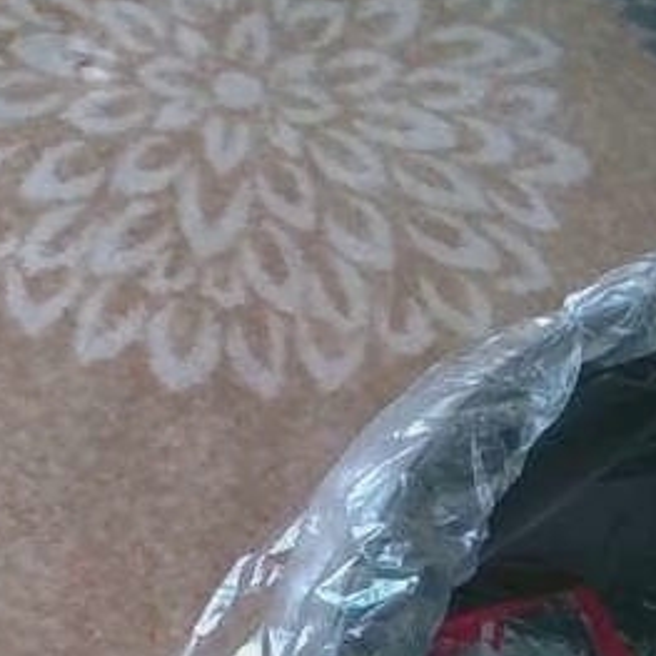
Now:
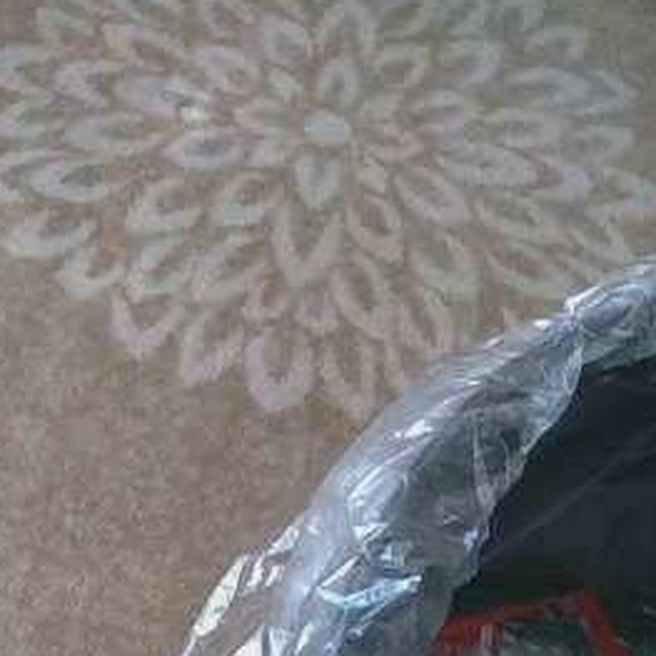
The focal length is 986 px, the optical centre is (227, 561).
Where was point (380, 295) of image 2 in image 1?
[291, 265]
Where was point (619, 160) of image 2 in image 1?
[544, 123]
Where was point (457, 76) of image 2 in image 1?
[375, 33]
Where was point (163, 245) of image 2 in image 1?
[61, 214]
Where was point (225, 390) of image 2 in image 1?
[126, 368]
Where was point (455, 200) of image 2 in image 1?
[371, 165]
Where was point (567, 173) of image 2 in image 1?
[489, 136]
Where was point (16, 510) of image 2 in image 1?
out of view
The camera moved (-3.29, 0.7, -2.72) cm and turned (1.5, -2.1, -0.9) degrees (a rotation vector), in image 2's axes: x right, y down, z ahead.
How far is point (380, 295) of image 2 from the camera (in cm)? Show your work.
Match in image 1: (291, 265)
Lens distortion: small
With the camera's turn undone = (291, 265) rotated by (-1.5, 2.1, 0.9) degrees = (331, 293)
Parallax in x = 331 - 380 = -49 px
Pixels from centre = 331 - 227 = 104 px
Depth = (focal length * move right - pixels from centre * move ahead) / parallax = (986 * (-3.29) - 104 * (-2.72)) / (-49) = (-3243.94 - (-282.88)) / (-49) = -2961.06 / (-49) = 60.4 cm
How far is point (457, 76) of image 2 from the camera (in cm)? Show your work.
Match in image 1: (375, 33)
Lens distortion: small
With the camera's turn undone = (375, 33) rotated by (-1.5, 2.1, 0.9) degrees = (418, 65)
Parallax in x = 418 - 457 = -39 px
Pixels from centre = 418 - 227 = 191 px
Depth = (focal length * move right - pixels from centre * move ahead) / parallax = (986 * (-3.29) - 191 * (-2.72)) / (-39) = (-3243.94 - (-519.52)) / (-39) = -2724.42 / (-39) = 69.9 cm
